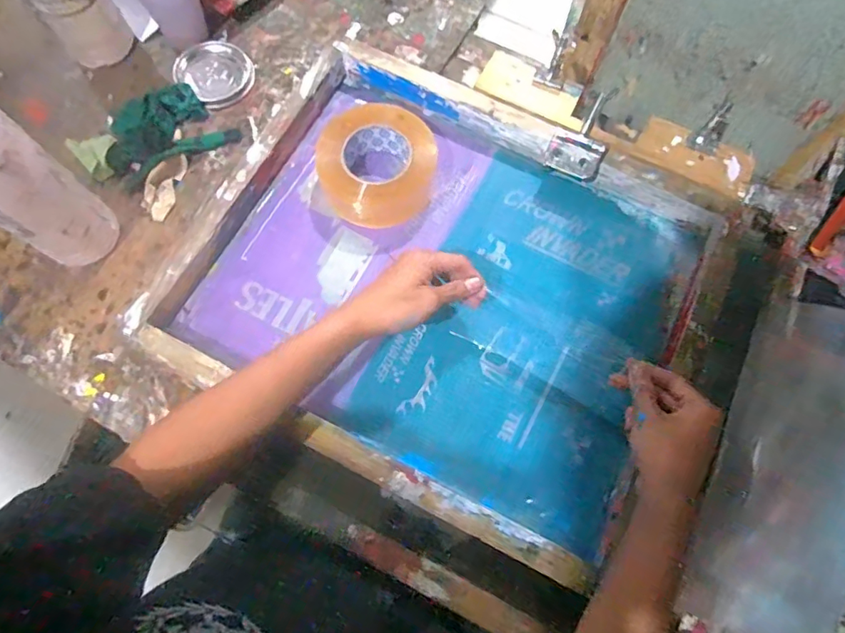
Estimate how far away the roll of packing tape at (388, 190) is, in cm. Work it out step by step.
Endpoints: (375, 102), (375, 228)
True span ~ 14.7 cm
Span in pixels = 228 - 102 = 126 px
Focal length ~ 510 px
Distance from the camera = focal length * true span / span in pixels = 510 * 14.7 / 126 = 59.5 cm
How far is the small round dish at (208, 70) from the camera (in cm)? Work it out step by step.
Endpoints: (171, 73), (255, 73)
True span ~ 11.0 cm
Span in pixels = 255 - 171 = 84 px
Distance from the camera = focal length * true span / span in pixels = 510 * 11.0 / 84 = 66.8 cm
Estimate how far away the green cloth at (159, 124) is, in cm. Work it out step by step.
Endpoints: (124, 185), (239, 130)
True span ~ 16.1 cm
Span in pixels = sqrt((239 - 124)**2 + (185 - 130)**2) = 127 px
Distance from the camera = focal length * true span / span in pixels = 510 * 16.1 / 127 = 64.7 cm
